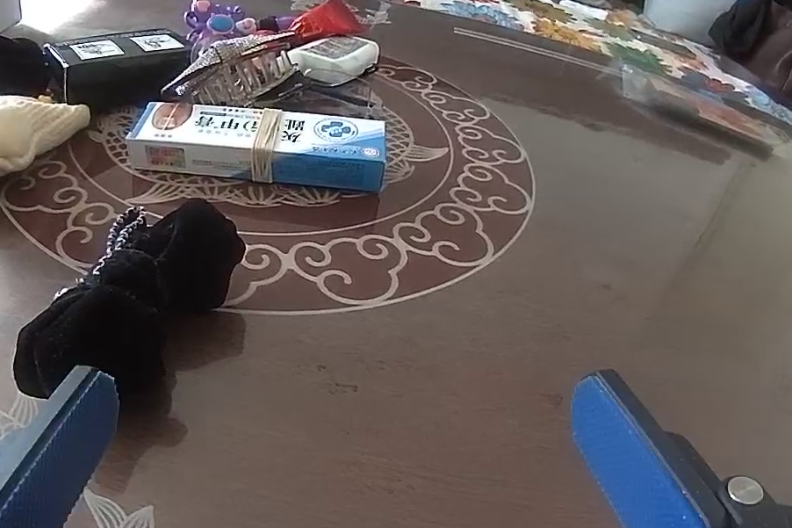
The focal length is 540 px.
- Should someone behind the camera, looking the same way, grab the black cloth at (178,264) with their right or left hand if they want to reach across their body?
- Right
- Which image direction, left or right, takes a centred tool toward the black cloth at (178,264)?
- Left
